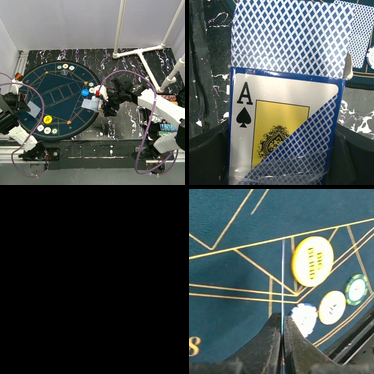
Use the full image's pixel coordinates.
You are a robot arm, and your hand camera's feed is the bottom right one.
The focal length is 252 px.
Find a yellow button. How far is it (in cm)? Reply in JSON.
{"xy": [312, 261], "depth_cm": 24.9}
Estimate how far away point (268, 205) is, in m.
0.210
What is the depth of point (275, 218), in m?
0.217
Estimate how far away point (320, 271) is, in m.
0.260
